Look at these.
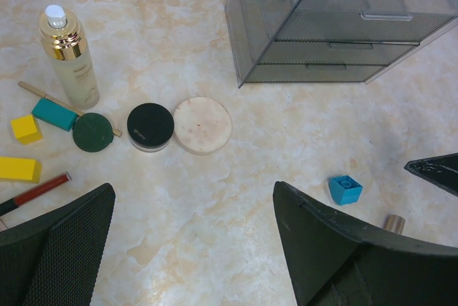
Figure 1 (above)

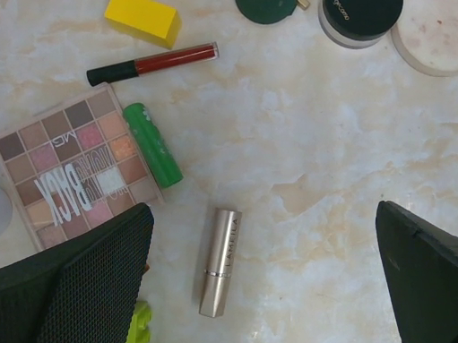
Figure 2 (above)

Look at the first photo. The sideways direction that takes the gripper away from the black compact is right.
